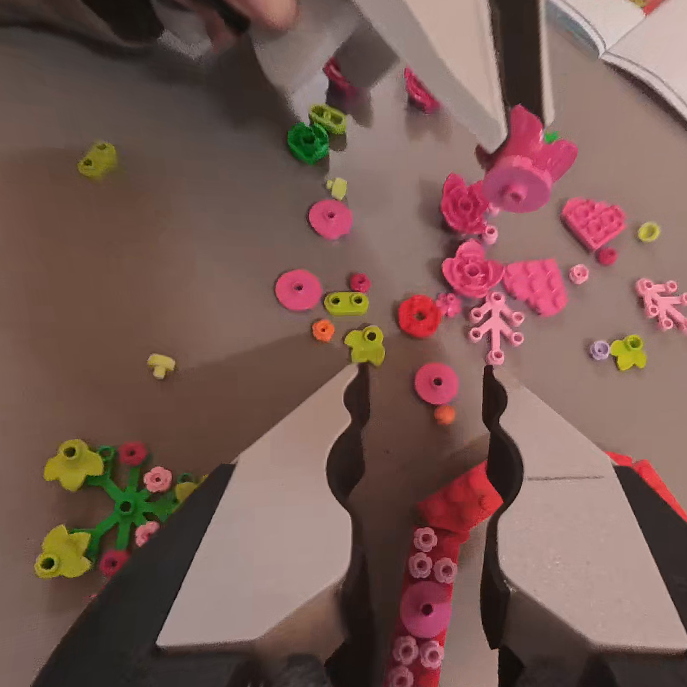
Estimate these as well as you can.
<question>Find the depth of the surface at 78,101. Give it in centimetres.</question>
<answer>21.5 cm</answer>
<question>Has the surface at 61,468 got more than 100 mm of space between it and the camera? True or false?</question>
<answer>True</answer>
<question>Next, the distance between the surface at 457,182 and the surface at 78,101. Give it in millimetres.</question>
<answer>146 mm</answer>
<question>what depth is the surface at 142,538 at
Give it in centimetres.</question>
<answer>14.6 cm</answer>
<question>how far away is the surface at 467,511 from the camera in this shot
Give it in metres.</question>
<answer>0.141 m</answer>
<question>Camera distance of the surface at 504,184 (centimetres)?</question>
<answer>10.9 cm</answer>
